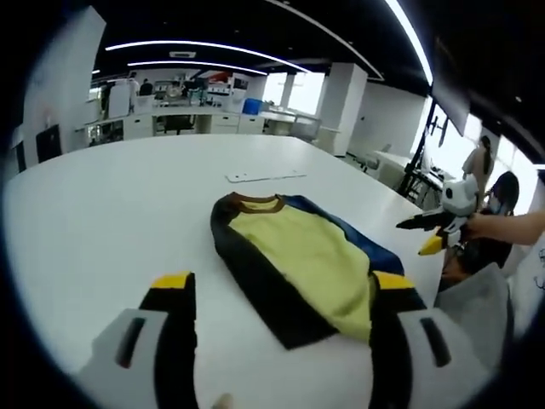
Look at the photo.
Q1. What depth does the camera see point (367,101) at?
A1. 4.304m

Q2. Check whether the distance from the camera to point (260,267) is below 0.37m.
A2. yes

Q3. depth check: point (366,104) beyond point (389,201)?
A3. yes

Q4. Which object has the greater depth, point (387,100) or point (351,187)?
A4. point (387,100)

